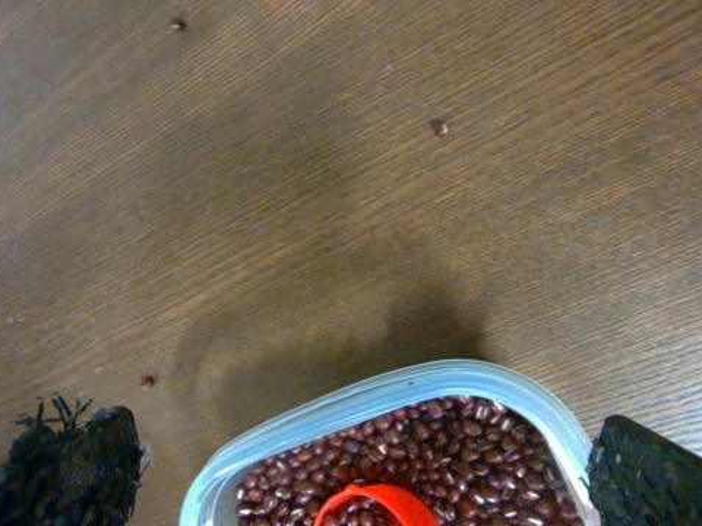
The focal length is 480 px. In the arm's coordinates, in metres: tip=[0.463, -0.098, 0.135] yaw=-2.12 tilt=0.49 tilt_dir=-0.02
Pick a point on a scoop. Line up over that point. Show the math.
Scoop: pixel (391, 498)
Where the gripper would land: (426, 361)
Gap right in the picture: about -0.017 m
Gap up in the picture: about -0.062 m
Picture right, in the arm's axes = (cos(yaw), sin(yaw)) = (cos(-2.12), sin(-2.12)) = (-0.522, -0.853)
Picture up, in the arm's axes = (-sin(yaw), cos(yaw)) = (0.853, -0.522)
Move = gap right * picture right + gap up * picture up = -0.017 * (-0.522, -0.853) + (-0.062) * (0.853, -0.522) = (-0.044, 0.047) m
Target = tip + move = (0.463, -0.098) + (-0.044, 0.047) = (0.419, -0.051) m
Length of the move = sqrt((-0.044)^2 + 0.047^2) = 0.064 m
Lined up already (within 0.02 m)? 0.064 >= 0.02, so no
